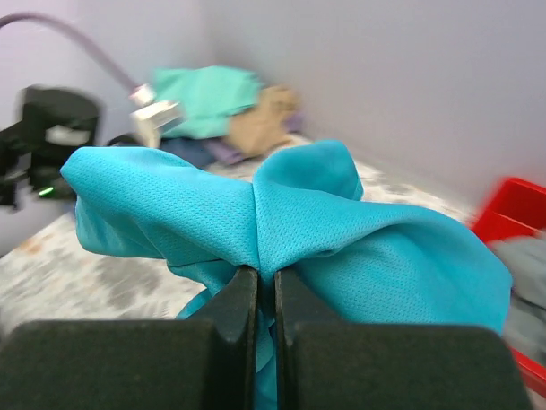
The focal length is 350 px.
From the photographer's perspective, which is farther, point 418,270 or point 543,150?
point 543,150

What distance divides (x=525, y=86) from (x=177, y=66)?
2.469ft

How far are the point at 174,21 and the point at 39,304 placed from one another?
688 millimetres

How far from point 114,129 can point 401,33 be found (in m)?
0.665

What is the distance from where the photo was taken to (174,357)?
0.104 feet

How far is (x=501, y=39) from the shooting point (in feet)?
1.563

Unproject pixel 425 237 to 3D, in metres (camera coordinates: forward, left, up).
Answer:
(0.144, -0.063, -0.013)

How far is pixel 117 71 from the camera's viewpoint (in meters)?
0.803

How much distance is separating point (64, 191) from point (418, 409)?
40.9cm

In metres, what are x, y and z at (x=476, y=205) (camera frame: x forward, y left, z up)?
(0.646, -0.376, 0.000)

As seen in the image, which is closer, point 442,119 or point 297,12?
point 442,119

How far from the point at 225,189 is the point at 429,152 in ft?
2.049

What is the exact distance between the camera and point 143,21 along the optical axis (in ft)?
2.613

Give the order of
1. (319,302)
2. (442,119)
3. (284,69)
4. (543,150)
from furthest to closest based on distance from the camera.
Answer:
1. (284,69)
2. (442,119)
3. (543,150)
4. (319,302)

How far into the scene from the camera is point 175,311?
0.595 m

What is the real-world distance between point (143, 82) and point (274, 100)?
32.7 cm

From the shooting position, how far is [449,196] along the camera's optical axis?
67.0 cm

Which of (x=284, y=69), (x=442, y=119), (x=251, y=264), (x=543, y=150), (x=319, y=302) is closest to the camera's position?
(x=319, y=302)

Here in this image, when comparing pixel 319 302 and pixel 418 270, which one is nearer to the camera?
pixel 319 302

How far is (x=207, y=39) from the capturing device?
0.935m

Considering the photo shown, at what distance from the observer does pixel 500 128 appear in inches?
21.53

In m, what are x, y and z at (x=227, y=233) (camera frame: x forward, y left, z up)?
(0.120, 0.015, -0.010)

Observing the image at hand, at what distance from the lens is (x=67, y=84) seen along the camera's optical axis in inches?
29.05
